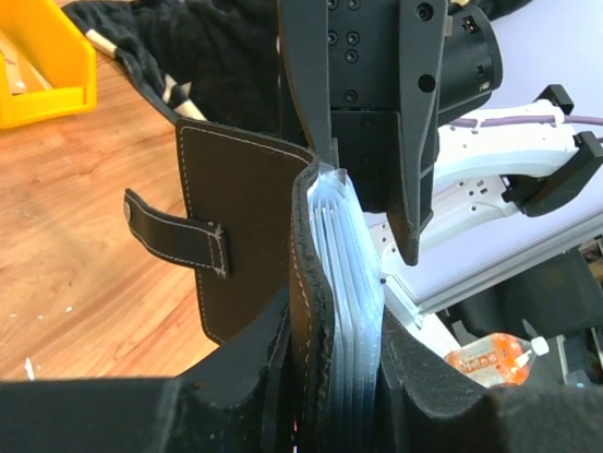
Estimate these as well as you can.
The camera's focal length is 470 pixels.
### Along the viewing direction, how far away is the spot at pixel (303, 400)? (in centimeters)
8.1 centimeters.

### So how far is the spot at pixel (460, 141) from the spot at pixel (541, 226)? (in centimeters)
54.1 centimeters.

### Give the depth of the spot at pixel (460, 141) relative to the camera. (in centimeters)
39.0 centimeters.

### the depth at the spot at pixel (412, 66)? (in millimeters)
193 millimeters.

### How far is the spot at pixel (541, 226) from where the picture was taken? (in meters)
0.830 meters.

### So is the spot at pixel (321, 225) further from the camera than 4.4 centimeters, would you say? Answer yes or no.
Yes.

